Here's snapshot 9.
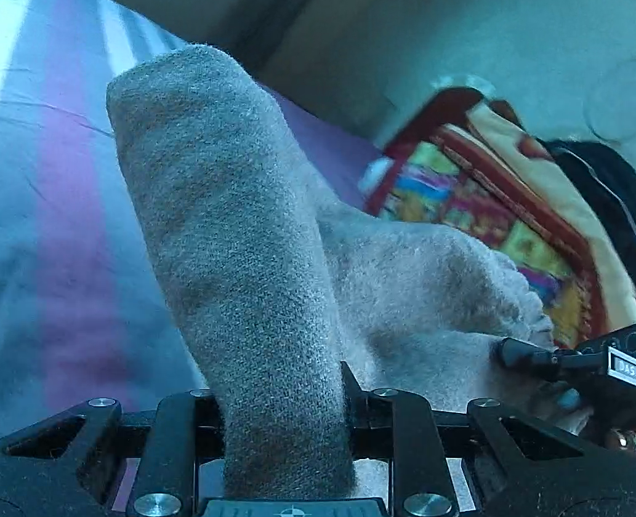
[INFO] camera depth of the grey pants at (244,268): 5 inches
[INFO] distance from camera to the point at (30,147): 12 inches
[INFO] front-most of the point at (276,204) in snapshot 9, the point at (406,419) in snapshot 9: The point at (406,419) in snapshot 9
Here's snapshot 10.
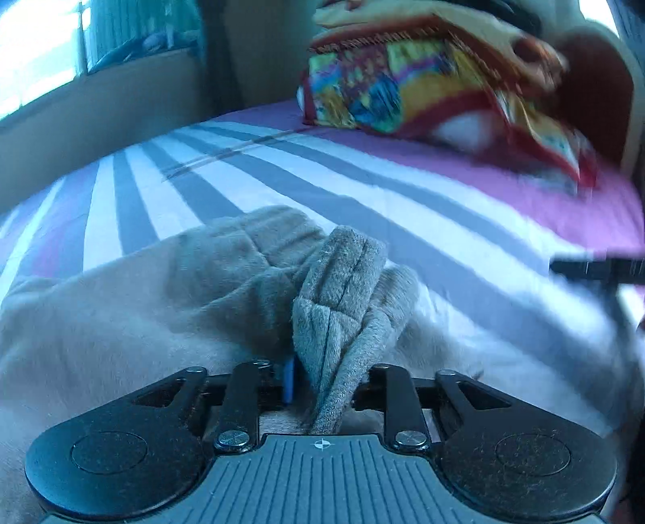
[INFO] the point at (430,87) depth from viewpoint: 19 inches
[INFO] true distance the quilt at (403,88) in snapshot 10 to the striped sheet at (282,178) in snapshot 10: 14 inches
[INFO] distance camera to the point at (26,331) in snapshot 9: 8 inches
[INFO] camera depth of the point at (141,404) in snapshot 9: 9 inches
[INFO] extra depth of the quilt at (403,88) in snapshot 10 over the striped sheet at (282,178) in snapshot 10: 4 inches
